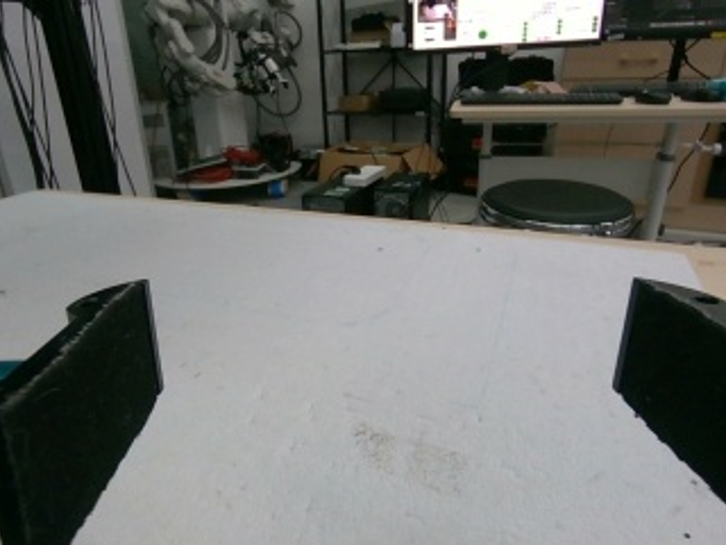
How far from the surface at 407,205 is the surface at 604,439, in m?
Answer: 1.608 meters.
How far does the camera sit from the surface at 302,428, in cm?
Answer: 23.1 centimeters.
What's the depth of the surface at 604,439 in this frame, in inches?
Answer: 8.7 inches.
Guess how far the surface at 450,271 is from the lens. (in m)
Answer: 0.388 meters.
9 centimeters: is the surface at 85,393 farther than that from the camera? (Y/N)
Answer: N.
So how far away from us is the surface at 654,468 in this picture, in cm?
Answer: 20.7 centimeters.
